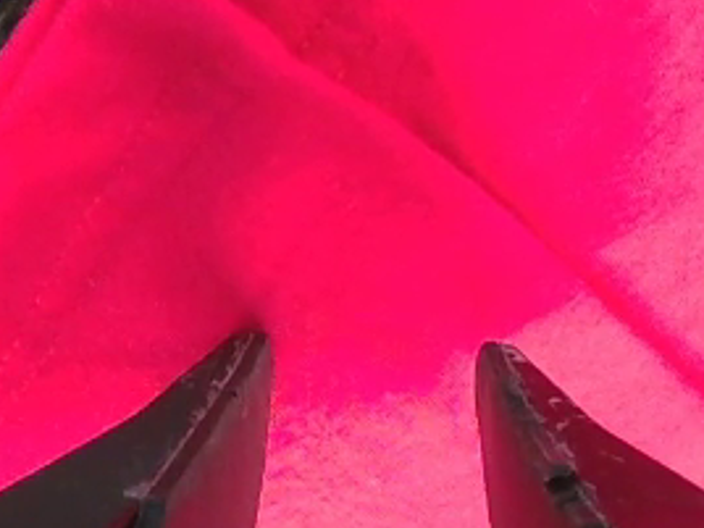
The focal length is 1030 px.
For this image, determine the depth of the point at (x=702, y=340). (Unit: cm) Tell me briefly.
The point at (x=702, y=340) sits 17.5 centimeters from the camera.
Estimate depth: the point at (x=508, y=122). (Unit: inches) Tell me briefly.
The camera is separated from the point at (x=508, y=122) by 5.6 inches.
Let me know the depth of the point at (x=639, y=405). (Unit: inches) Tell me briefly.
The point at (x=639, y=405) lies at roughly 7.0 inches from the camera.
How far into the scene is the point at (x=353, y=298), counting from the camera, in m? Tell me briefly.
Seen from the camera, the point at (x=353, y=298) lies at a depth of 0.150 meters.
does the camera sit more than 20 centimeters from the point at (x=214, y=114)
no
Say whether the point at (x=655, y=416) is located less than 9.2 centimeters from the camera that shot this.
no
